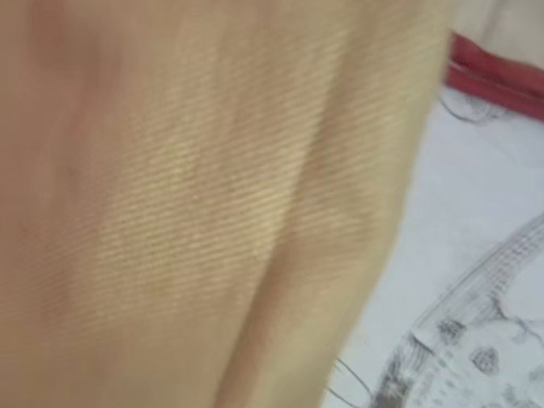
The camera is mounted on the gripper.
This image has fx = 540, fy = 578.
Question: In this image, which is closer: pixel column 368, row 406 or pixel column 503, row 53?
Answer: Pixel column 368, row 406 sits closer.

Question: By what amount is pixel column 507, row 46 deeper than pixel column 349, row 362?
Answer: Looks like 1.1 in.

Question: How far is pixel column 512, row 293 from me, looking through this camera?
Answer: Pixel column 512, row 293 sits about 7.4 in away.

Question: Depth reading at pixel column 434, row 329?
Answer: Its depth is about 7.1 in.

